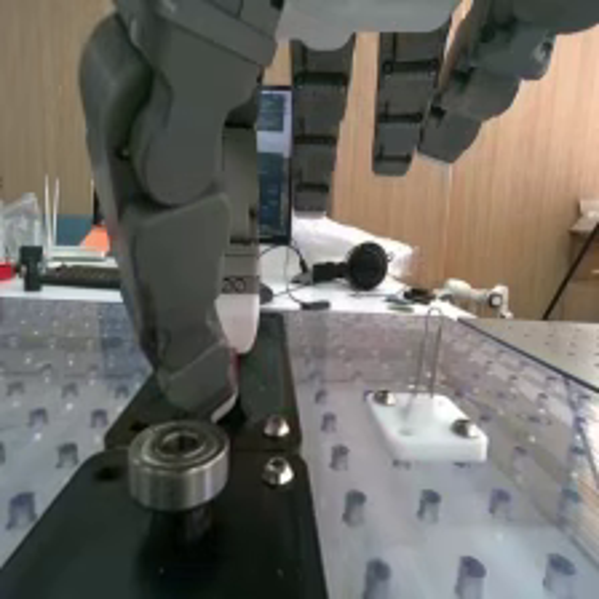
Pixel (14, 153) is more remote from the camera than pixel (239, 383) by 2.3 metres.
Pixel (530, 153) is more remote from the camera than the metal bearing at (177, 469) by 2.6 metres.
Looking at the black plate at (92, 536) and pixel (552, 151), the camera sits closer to the black plate at (92, 536).
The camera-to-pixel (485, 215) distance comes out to 2.6 metres.
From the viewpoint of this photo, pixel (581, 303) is 2.7 metres away.
